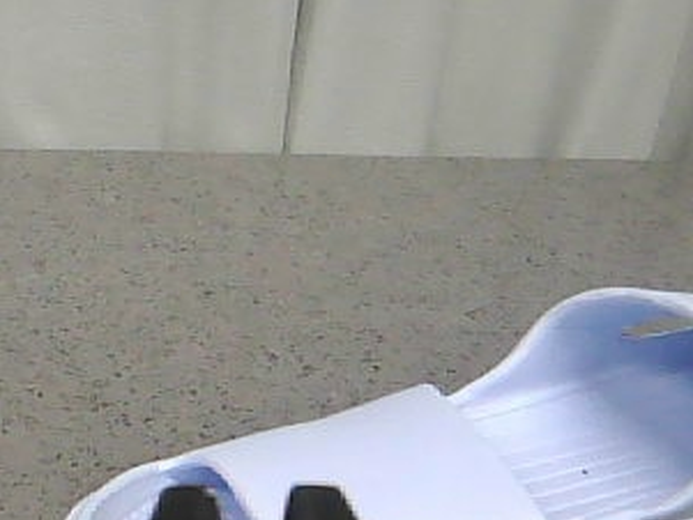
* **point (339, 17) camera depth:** 629 millimetres
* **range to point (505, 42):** 692 millimetres
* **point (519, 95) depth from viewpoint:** 713 millimetres
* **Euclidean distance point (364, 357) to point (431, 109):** 253 millimetres
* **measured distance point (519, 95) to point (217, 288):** 293 millimetres
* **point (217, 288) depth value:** 499 millimetres
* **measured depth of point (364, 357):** 473 millimetres
